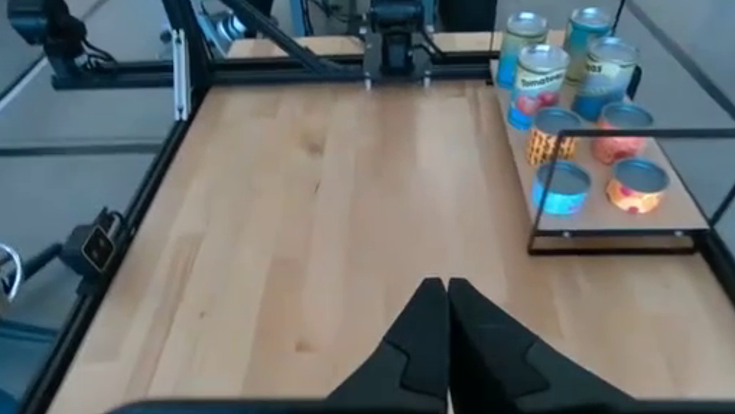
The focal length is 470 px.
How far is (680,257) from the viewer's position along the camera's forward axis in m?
0.54

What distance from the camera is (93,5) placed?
3.09m

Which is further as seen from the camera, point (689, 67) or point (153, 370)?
point (689, 67)

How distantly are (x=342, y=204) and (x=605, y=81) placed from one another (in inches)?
15.56

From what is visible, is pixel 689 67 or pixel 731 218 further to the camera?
pixel 689 67

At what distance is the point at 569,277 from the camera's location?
0.53 metres

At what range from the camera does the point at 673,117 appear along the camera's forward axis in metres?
2.20

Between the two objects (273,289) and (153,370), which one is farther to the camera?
(273,289)

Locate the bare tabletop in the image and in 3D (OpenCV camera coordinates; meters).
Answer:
[335,192], at (-0.044, -0.020, 0.663)

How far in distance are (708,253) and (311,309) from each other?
0.47 metres

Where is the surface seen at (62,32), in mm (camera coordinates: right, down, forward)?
(-525, -301, 835)

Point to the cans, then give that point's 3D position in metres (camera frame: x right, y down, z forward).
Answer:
(595, 101), at (0.321, -0.148, 0.644)

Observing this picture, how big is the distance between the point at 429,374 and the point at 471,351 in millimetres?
15

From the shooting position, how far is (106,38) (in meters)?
2.79

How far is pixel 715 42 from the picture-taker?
271.1 cm

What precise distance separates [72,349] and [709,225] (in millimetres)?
723

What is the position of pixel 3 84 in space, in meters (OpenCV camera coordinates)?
(-1.889, -0.637, 2.523)

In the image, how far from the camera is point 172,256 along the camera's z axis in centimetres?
59.6

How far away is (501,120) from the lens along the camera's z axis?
764 mm
